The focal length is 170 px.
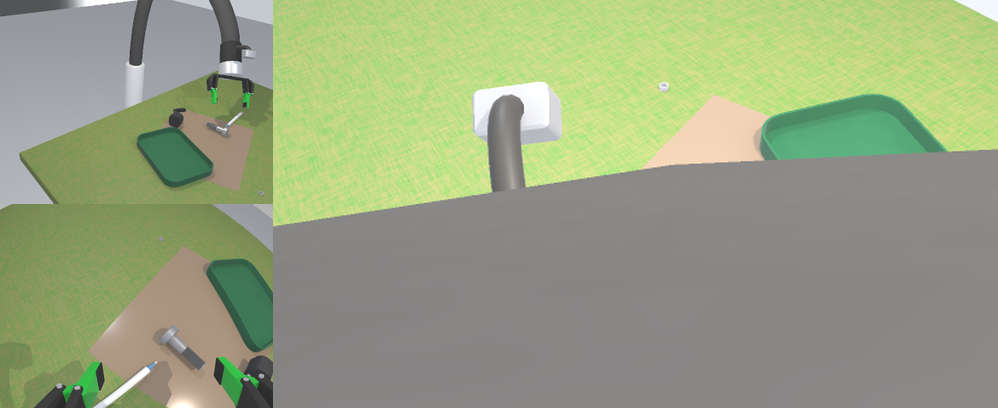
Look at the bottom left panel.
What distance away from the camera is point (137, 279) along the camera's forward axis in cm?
30.1

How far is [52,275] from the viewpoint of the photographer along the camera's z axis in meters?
0.289

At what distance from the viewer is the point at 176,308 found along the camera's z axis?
27.6 centimetres

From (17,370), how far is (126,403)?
16.7 cm

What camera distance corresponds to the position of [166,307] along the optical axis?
0.902ft

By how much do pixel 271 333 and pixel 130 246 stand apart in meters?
0.356

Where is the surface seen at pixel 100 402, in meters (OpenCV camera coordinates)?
(-0.049, 0.125, 0.191)

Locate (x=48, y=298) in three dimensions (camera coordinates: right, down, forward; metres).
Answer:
(-0.154, -0.013, 0.264)

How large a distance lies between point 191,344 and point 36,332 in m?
0.243

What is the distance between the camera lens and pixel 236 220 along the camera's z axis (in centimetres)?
208.4

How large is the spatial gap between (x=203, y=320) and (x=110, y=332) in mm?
155

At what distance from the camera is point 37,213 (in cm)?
41.4

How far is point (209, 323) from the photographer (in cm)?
26.6

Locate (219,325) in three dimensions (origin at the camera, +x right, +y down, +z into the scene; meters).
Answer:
(0.144, 0.034, 0.266)

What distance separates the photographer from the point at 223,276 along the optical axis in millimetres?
328

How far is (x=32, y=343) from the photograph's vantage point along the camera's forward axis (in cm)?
22.0
